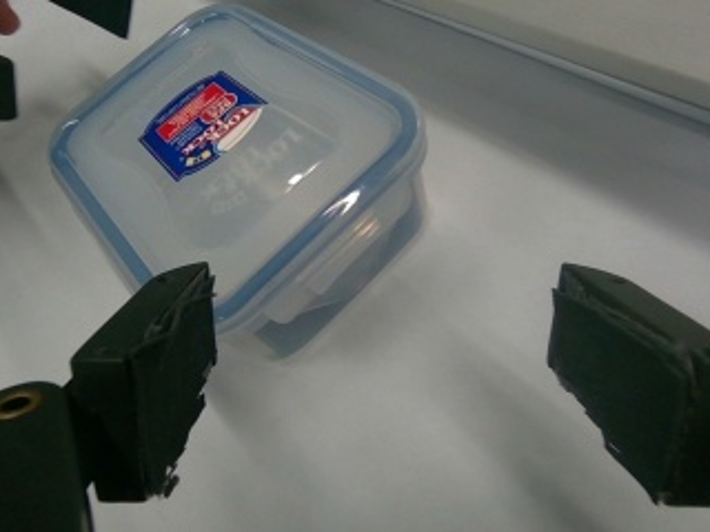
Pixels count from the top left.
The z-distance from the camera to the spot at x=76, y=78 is 11 in.
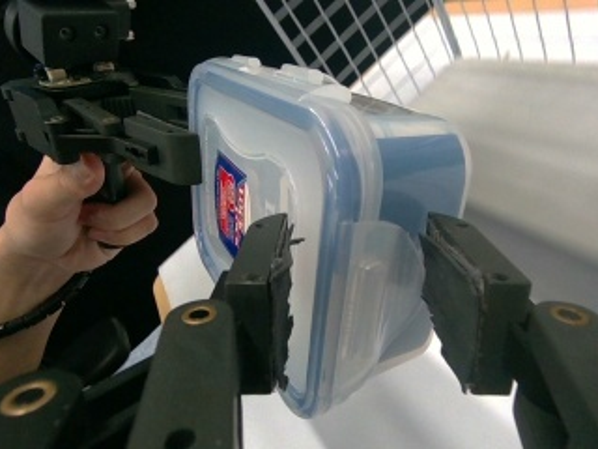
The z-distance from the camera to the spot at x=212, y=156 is 7 in.
